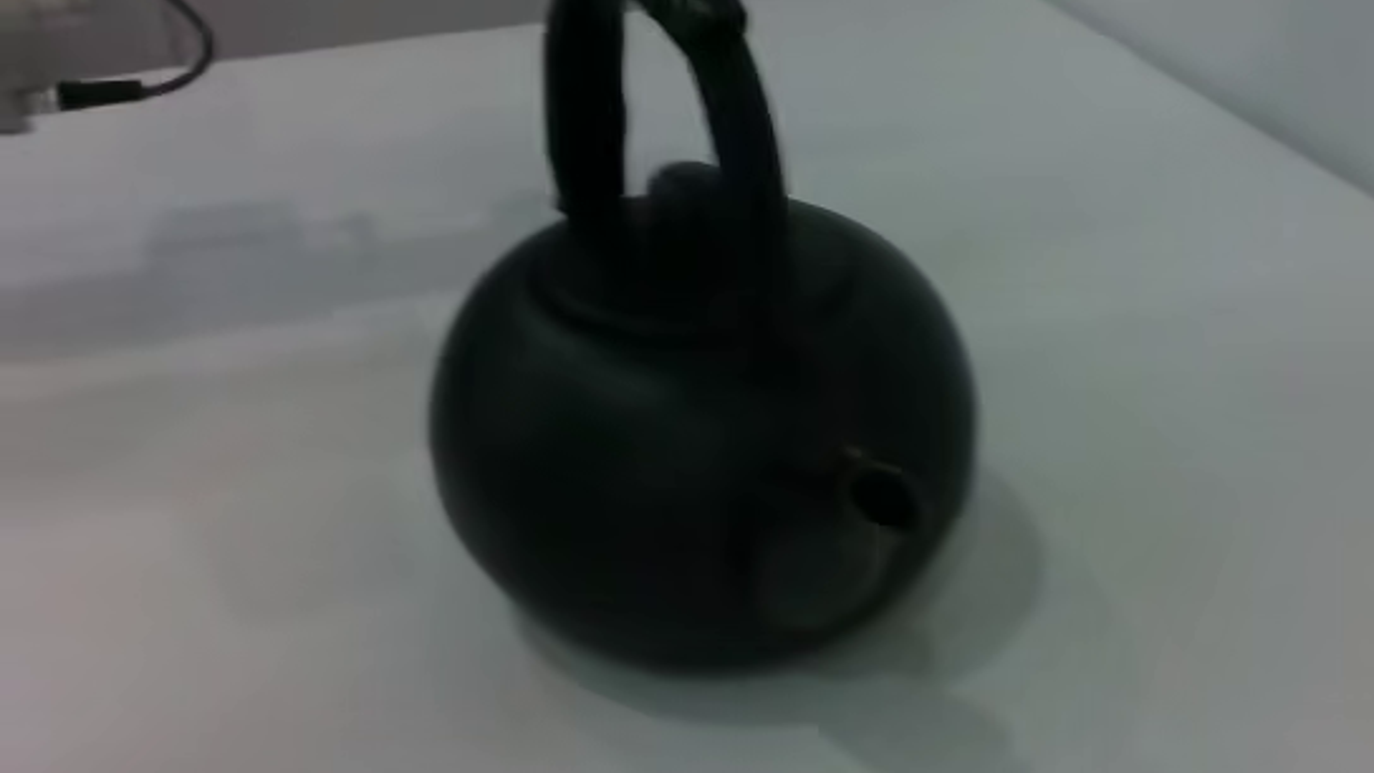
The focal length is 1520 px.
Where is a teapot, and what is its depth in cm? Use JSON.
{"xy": [698, 440], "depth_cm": 31.4}
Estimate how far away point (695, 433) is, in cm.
31.5
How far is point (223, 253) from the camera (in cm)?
54.6
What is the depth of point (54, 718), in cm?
35.8
